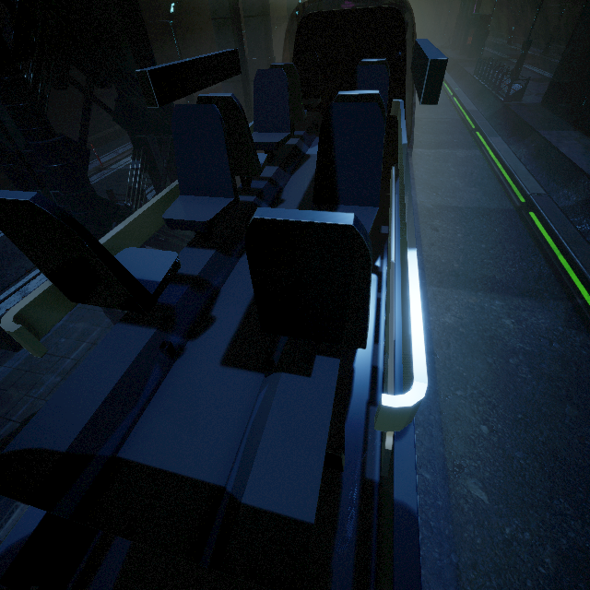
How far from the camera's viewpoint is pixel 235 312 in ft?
7.23

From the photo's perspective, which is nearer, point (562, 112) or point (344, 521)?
point (344, 521)

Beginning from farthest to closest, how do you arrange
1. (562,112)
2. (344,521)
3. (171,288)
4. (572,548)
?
(562,112) → (572,548) → (344,521) → (171,288)

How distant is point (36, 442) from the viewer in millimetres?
1420

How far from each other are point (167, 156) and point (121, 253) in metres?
4.81

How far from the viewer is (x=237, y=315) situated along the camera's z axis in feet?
7.16

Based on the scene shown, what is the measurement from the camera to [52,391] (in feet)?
17.4

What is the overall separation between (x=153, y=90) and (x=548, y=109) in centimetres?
2345

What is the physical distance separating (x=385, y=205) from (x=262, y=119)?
3931mm

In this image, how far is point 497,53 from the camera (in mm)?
37500

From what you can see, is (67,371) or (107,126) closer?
(67,371)

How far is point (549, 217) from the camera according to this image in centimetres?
930

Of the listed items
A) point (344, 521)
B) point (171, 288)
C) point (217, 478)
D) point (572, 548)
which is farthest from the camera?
point (572, 548)

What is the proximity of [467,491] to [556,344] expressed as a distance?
13.9 ft

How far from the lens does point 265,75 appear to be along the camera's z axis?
3.64m

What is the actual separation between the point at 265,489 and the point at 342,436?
1772mm

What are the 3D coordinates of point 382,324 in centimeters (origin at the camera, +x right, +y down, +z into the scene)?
(126, 42, 427)

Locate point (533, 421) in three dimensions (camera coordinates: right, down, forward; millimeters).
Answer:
(4459, 2372, 5520)

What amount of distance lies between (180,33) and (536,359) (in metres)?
33.0

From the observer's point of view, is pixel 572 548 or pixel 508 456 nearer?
pixel 572 548

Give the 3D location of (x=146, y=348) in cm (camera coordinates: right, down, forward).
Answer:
(-92, 33, 182)

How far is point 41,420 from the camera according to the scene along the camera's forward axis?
1497 millimetres

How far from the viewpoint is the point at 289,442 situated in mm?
1354
